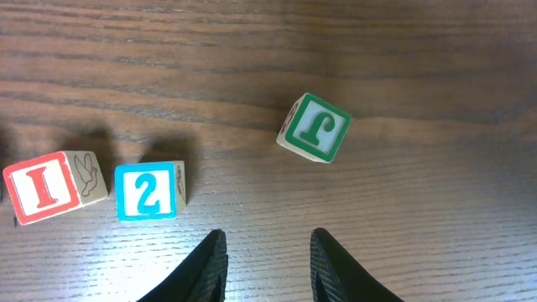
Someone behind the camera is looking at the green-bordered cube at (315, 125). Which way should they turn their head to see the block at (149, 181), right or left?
left

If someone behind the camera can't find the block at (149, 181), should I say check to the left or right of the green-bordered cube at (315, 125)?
left

